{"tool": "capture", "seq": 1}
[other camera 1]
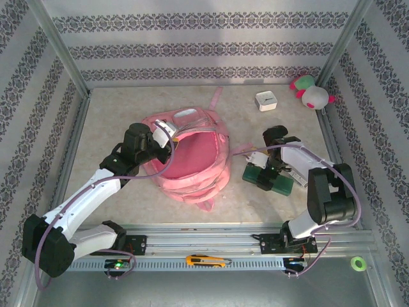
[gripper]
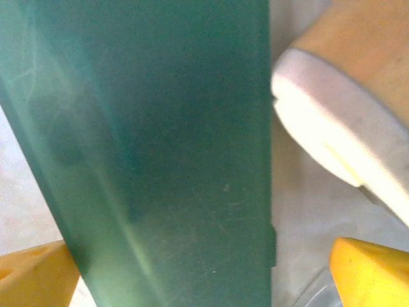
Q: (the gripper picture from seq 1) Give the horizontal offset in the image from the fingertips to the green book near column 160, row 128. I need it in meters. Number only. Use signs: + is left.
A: 0.016
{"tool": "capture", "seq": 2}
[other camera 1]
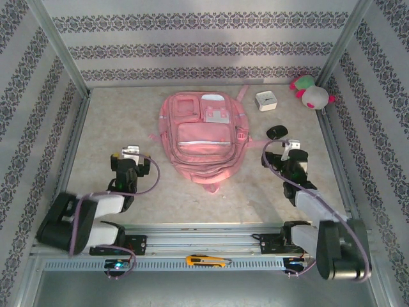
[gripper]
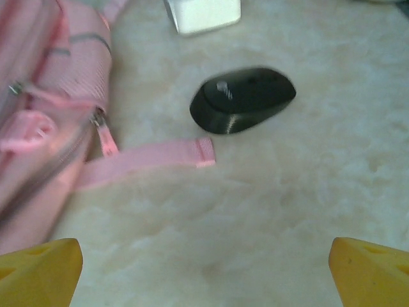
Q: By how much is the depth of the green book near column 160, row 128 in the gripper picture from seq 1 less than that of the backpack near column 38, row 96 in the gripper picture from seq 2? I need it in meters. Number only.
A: 0.123
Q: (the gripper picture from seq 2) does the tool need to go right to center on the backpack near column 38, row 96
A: no
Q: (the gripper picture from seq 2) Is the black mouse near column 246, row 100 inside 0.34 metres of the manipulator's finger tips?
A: yes
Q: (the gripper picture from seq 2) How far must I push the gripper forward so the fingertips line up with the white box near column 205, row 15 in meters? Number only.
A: 0.274
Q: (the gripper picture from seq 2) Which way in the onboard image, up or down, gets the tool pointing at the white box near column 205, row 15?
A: up
